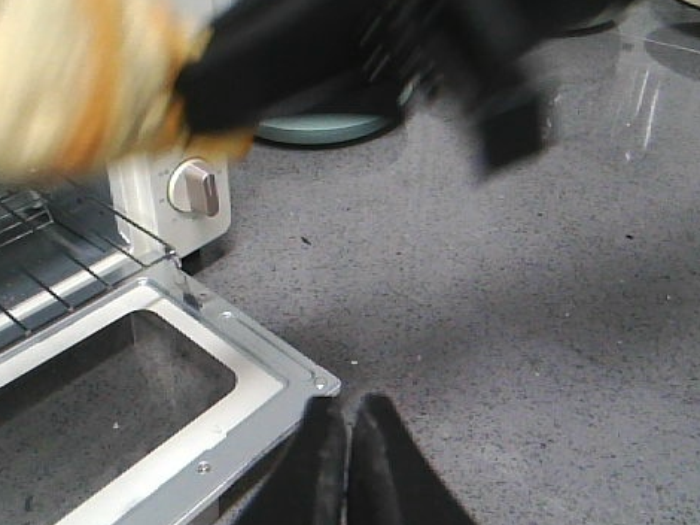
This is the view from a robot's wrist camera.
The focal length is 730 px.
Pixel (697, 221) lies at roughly 571 mm from the camera.
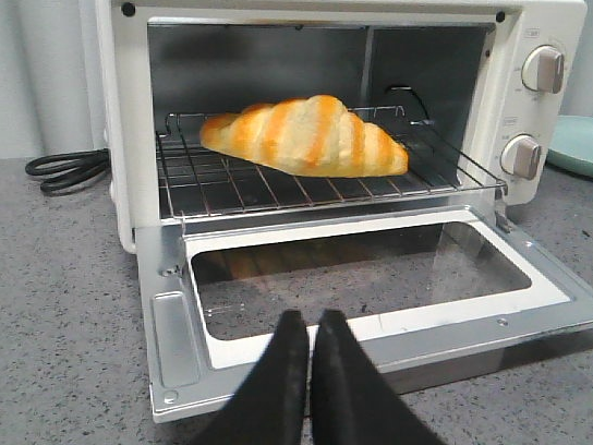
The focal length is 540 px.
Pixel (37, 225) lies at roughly 477 mm from the camera.
